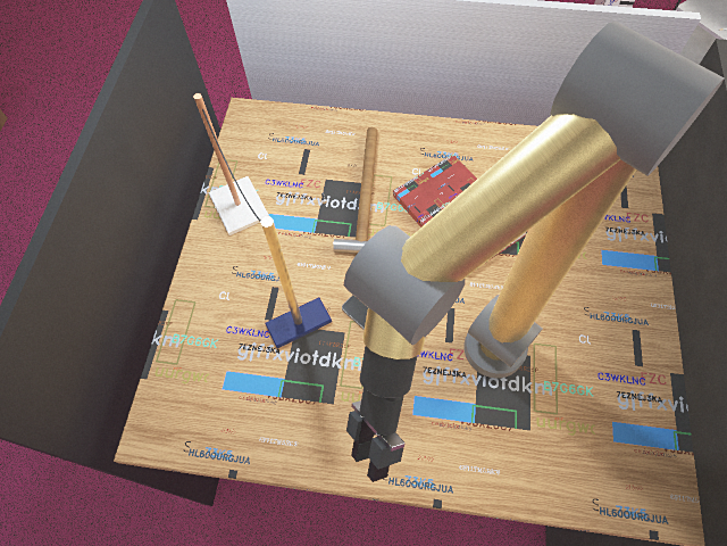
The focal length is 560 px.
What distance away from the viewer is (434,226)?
52.9cm

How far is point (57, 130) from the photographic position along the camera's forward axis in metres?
2.516

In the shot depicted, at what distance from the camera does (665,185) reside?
3.910 feet

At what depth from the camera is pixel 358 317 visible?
1.077 metres

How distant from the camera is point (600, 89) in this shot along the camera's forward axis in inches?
16.81

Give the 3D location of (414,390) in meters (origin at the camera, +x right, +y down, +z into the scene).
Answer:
(0.092, 0.214, 1.019)

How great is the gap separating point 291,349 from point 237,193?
0.371 m

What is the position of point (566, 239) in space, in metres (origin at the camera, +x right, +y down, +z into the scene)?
(0.218, -0.036, 0.602)

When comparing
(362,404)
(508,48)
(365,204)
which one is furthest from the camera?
(508,48)

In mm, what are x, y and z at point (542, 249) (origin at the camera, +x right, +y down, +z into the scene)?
(205, -27, 641)

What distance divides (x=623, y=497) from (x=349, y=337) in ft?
1.773

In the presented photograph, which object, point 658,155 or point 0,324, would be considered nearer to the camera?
point 658,155

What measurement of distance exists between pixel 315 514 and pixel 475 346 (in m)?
1.053

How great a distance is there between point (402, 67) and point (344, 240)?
52.1 cm

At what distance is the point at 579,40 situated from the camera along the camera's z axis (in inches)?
48.96

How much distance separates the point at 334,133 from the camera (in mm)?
1294

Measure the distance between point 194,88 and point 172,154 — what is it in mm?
187

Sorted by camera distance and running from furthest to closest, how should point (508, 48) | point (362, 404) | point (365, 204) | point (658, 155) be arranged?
point (508, 48) → point (365, 204) → point (362, 404) → point (658, 155)

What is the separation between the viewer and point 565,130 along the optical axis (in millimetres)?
454

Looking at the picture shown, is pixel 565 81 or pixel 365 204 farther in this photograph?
pixel 365 204

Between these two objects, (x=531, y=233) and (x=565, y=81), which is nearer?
(x=565, y=81)

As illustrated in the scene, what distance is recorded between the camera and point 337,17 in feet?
4.190

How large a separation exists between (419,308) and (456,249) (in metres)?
0.066
